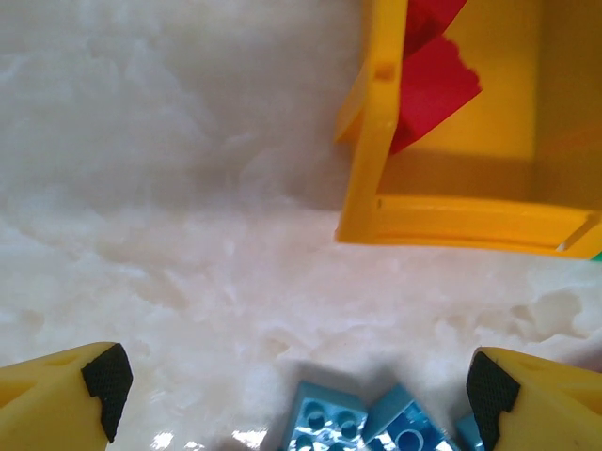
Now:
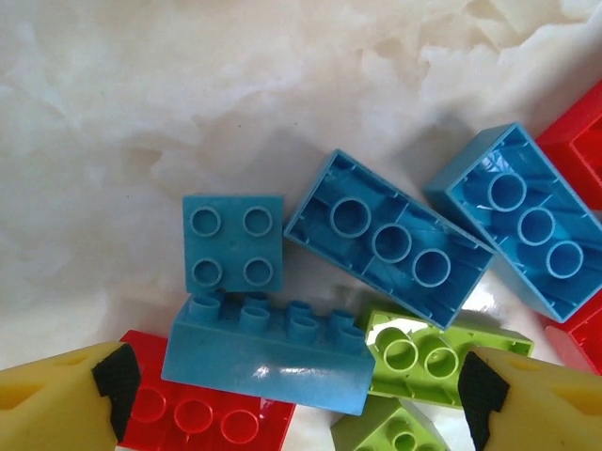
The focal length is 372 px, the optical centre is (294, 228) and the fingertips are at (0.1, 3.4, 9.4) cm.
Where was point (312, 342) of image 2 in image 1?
out of view
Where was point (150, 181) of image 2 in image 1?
[274, 364]
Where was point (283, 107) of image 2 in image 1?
[377, 340]
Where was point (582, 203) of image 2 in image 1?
out of view
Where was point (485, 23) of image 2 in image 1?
[521, 321]
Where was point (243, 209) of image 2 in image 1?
[340, 412]
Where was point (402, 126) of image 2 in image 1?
[450, 372]
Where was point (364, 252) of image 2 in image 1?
out of view
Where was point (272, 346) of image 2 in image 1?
out of view
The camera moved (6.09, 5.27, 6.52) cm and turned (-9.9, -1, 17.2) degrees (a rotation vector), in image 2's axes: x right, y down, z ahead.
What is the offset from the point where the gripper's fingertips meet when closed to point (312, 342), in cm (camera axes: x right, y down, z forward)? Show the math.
Same point in image 1: out of view, so can't triangulate
Depth by eye ≈ 11.8 cm
Right of the camera = (x − centre x) × depth / focal length = (312 − 294) × 11.8 / 372 = 0.6 cm
Down from the camera = (y − centre y) × depth / focal length = (342 − 228) × 11.8 / 372 = 3.6 cm
Offset = (right, down, depth) − fingertips = (0.6, 3.6, 11.8) − (0.1, 3.4, 9.4) = (0.5, 0.2, 2.4) cm
Between the fingers? no
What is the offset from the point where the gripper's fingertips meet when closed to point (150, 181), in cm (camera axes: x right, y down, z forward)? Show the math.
Same point in image 1: (274, 364)
Lens distortion: small
Without the rotation = (274, 364) rotated by (9.9, 1, -17.2) degrees = (311, 295)
Disparity in x = 311 − 150 = 161 px
Pixels from centre = 311 − 294 = 17 px
Depth = (focal length × move right − pixels from centre × move ahead) / disparity = (372 × 6.09 − 17 × 6.52) / 161 = (2265.48 − 110.84) / 161 = 2154.64 / 161 = 13.4 cm
Right of the camera = (x − centre x) × depth / focal length = (150 − 294) × 13.4 / 372 = -5.2 cm
Down from the camera = (y − centre y) × depth / focal length = (181 − 228) × 13.4 / 372 = -1.7 cm
Offset = (right, down, depth) − fingertips = (-5.2, -1.7, 13.4) − (0.1, 3.4, 9.4) = (-5.3, -5.1, 4.0) cm
Between the fingers? no
